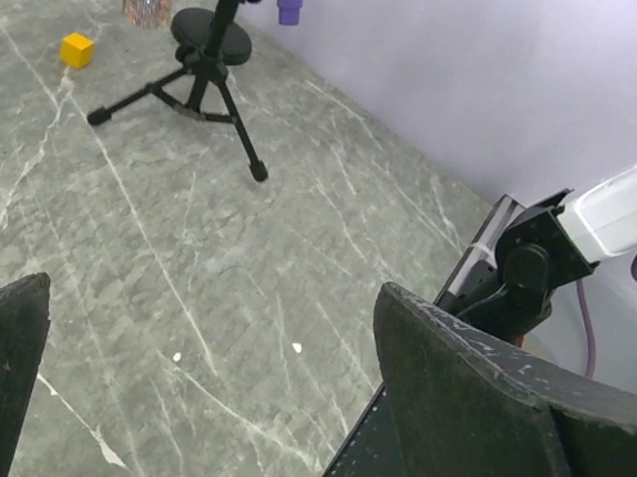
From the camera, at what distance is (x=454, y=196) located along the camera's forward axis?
0.765 meters

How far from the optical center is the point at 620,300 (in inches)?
30.52

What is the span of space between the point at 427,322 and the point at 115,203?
41.4 centimetres

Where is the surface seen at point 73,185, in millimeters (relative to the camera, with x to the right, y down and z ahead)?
(-216, -46, 464)

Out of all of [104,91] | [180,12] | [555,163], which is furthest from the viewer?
[555,163]

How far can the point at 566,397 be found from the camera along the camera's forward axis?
0.079 m

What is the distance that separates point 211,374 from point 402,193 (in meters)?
0.383

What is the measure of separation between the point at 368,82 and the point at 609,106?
0.307 meters

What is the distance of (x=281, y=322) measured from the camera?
479mm

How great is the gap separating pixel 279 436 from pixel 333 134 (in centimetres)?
42.9

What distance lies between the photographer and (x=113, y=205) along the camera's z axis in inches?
18.60

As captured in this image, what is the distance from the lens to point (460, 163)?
32.85 inches

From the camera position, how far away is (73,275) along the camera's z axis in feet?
1.334

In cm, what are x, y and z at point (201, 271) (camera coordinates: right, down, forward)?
(-10.2, 2.9, 47.1)

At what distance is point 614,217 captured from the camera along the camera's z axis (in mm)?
465

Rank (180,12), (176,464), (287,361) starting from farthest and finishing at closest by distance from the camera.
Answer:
(180,12) → (287,361) → (176,464)

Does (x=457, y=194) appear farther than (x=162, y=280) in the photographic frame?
Yes

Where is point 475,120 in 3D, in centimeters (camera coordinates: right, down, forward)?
(21.1, -16.3, 79.7)

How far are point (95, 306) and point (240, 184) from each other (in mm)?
220

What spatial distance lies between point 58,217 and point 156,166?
0.403 ft

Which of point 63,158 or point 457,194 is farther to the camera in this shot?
point 457,194

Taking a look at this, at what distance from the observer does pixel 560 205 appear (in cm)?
49.6

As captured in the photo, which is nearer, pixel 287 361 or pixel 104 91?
pixel 287 361
